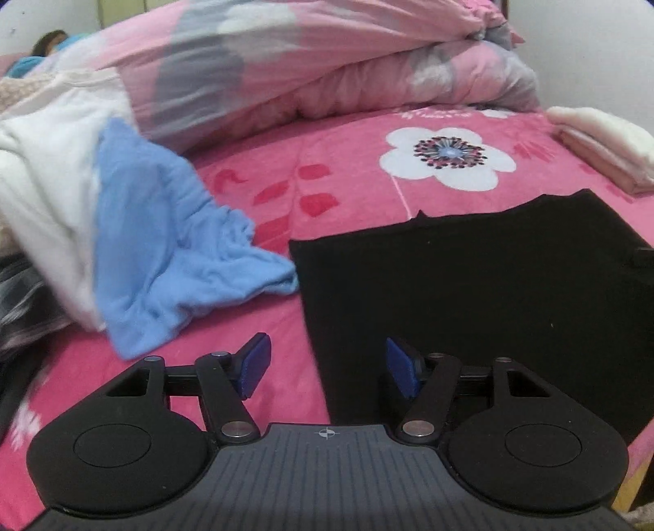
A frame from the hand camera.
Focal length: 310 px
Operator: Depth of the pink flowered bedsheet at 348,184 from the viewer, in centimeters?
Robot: 39 centimeters.
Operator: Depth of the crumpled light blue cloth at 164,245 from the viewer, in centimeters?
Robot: 26 centimeters.
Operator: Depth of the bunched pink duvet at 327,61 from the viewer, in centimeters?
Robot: 46 centimeters.
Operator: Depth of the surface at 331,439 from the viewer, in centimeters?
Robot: 6 centimeters.
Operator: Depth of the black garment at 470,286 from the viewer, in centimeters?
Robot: 23 centimeters.
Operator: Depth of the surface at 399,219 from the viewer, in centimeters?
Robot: 32 centimeters.
